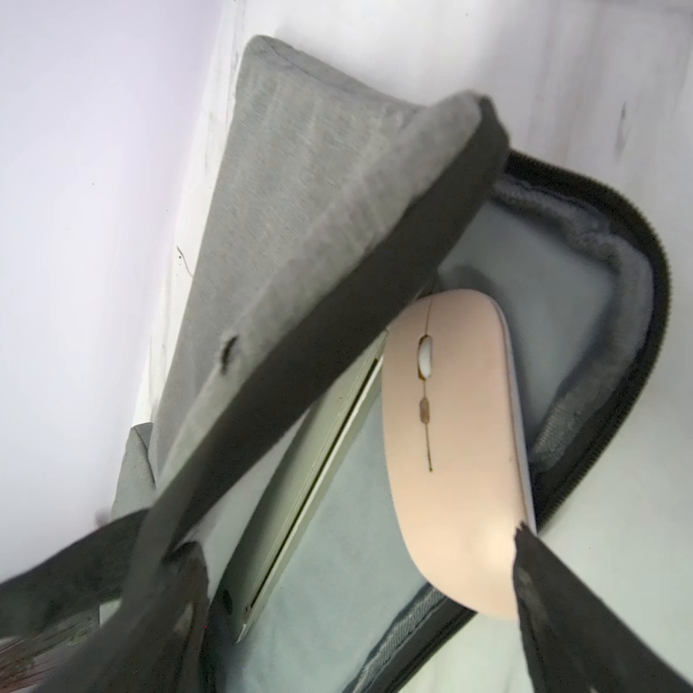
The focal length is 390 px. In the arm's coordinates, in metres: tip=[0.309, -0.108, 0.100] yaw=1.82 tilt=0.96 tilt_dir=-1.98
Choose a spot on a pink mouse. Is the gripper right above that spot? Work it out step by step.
Pink mouse: pixel (459, 444)
Where the gripper would land: (475, 513)
Offset right in the image ≈ -0.006 m
Offset up in the image ≈ 0.020 m
Image right, in the arm's axes = (cos(yaw), sin(yaw)) = (cos(1.82), sin(1.82)) = (-0.247, 0.969)
Image up, in the arm's axes = (-sin(yaw), cos(yaw)) = (-0.969, -0.247)
Move = offset right × image right + offset up × image up = -0.006 × (-0.247, 0.969) + 0.020 × (-0.969, -0.247) = (-0.018, -0.011) m
New position = tip + move = (0.309, -0.108) + (-0.018, -0.011) = (0.291, -0.119) m
Length of the move = √((-0.018)² + (-0.011)²) = 0.021 m
Lined up (within 0.02 m)? 0.021 ≥ 0.02, so no
